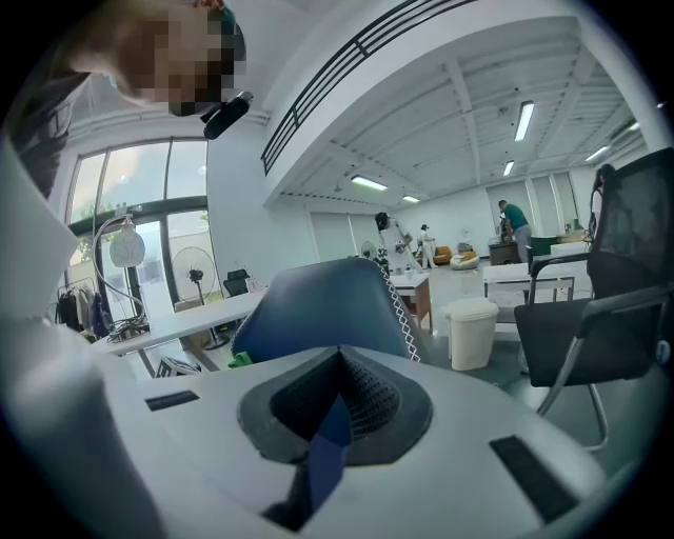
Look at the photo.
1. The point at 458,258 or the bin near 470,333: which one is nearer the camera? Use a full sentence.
Comparing the point at 458,258 and the bin near 470,333, the smaller distance from the camera belongs to the bin near 470,333.
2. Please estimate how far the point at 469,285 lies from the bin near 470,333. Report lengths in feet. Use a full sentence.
The Euclidean distance from the point at 469,285 to the bin near 470,333 measures 9.6 ft.
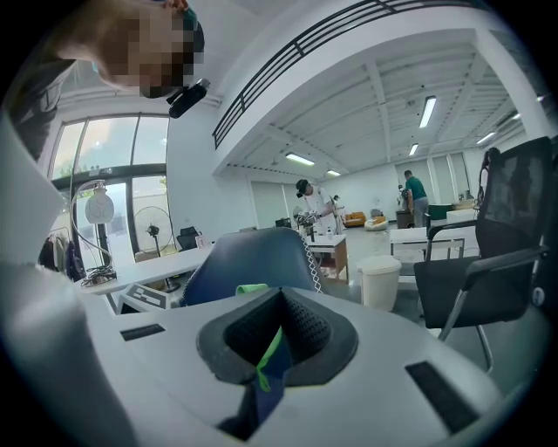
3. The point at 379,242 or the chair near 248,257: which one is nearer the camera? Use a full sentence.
Comparing the point at 379,242 and the chair near 248,257, the smaller distance from the camera belongs to the chair near 248,257.
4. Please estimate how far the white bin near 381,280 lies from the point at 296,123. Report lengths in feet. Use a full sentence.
The Euclidean distance from the white bin near 381,280 to the point at 296,123 measures 9.4 ft.
